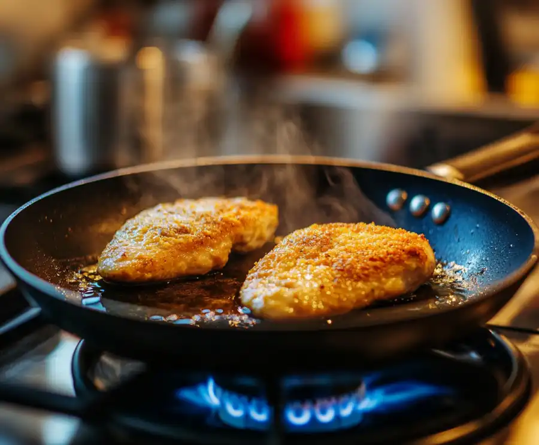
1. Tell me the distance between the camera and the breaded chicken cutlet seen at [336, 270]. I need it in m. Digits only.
0.571
